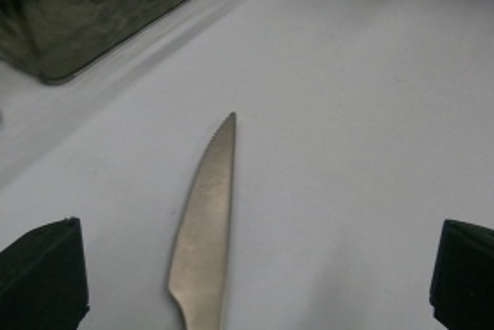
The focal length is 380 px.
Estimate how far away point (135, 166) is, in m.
0.17
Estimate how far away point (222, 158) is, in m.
0.17
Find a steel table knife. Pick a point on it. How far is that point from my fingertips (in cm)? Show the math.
Where the fingertips would meet: at (257, 234), depth ≈ 11.4 cm
Steel table knife: at (203, 262), depth ≈ 14.3 cm
Forward = object depth − fingertip depth = 14.3 − 11.4 = 2.9 cm
Right of the fingertips ≈ -1.8 cm
Down from the fingertips ≈ 1.2 cm
Distance = √(forward² + right² + down²) = √(2.9² + (-1.8)² + 1.2²) = 3.6 cm
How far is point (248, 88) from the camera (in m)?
0.21
